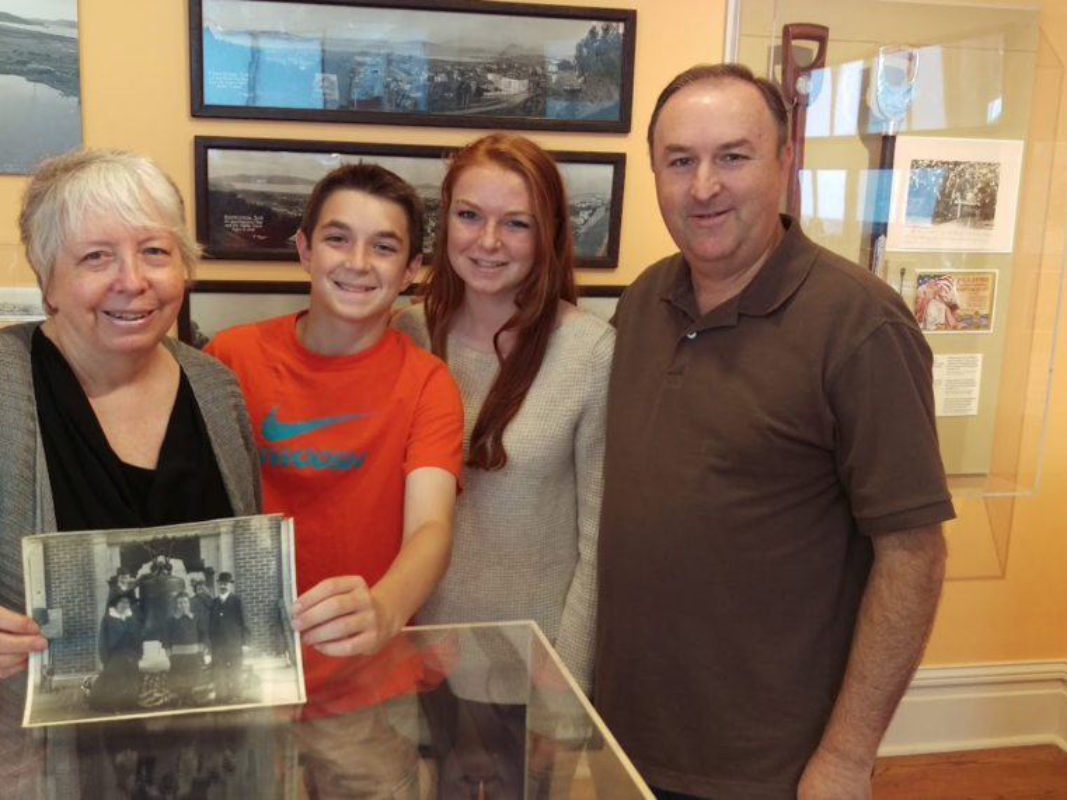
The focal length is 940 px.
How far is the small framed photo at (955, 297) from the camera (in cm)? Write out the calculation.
Endpoints: (913, 301), (995, 301)
True span ≈ 27.2 cm
Span in pixels = 995 - 913 = 82 px
Depth = focal length × true span / span in pixels = 940 × 27.2 / 82 = 311.8 cm
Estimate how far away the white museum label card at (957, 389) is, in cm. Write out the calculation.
Endpoints: (957, 353), (957, 417)
True span ≈ 21.6 cm
Span in pixels = 417 - 353 = 64 px
Depth = focal length × true span / span in pixels = 940 × 21.6 / 64 = 317.2 cm
